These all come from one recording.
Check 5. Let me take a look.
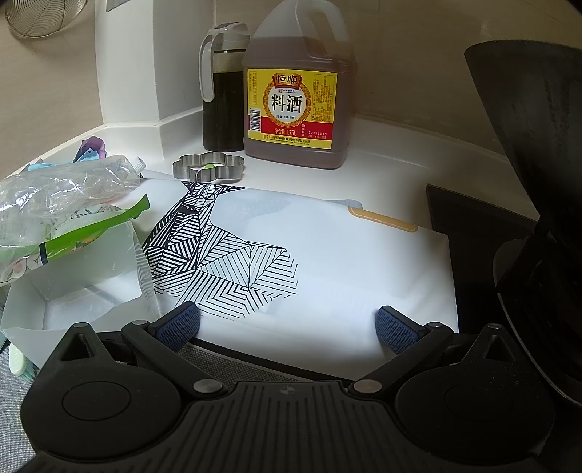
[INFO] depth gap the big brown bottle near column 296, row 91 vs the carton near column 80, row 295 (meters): 0.133
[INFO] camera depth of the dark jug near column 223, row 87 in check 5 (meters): 0.310
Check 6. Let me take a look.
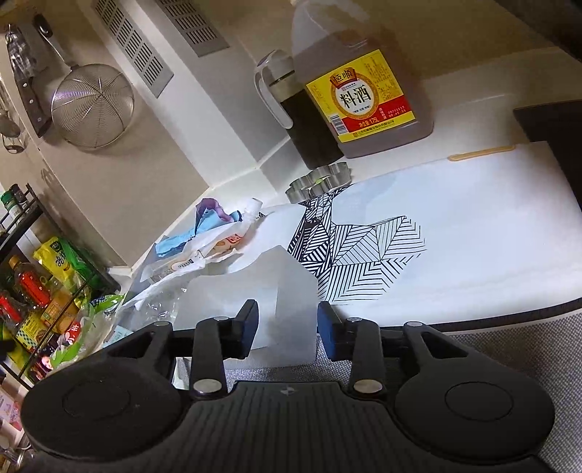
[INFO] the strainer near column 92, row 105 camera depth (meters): 0.302
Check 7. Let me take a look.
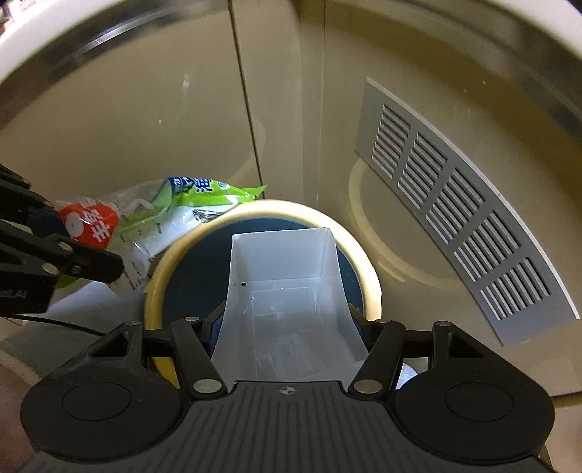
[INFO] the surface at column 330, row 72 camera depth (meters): 0.219
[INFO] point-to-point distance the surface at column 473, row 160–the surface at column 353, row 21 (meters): 0.137
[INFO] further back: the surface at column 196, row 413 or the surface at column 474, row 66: surface at column 474, row 66
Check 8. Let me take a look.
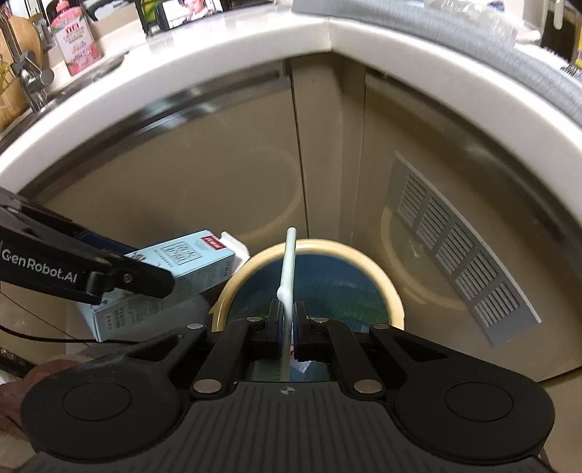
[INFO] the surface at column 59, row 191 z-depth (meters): 0.226
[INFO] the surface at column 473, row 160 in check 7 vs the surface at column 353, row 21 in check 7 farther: surface at column 353, row 21 in check 7
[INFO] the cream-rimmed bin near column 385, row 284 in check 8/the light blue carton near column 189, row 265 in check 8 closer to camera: light blue carton
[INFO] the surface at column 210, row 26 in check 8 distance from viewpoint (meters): 0.306
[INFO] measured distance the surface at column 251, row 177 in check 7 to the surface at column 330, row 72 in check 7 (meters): 0.191
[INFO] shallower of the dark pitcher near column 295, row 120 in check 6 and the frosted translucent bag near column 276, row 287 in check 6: frosted translucent bag
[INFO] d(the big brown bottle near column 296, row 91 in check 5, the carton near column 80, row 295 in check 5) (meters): 0.289
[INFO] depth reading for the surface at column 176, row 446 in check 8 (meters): 0.036
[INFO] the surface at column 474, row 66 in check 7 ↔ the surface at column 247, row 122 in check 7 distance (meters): 0.250
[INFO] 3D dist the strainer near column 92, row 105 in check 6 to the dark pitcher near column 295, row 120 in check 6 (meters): 0.321
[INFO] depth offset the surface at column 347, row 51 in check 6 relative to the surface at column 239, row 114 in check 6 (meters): -0.139
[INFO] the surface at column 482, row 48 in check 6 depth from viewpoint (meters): 0.227
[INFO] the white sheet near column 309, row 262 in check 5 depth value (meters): 0.165
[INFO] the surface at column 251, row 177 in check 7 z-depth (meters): 0.371
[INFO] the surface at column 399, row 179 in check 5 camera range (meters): 0.322
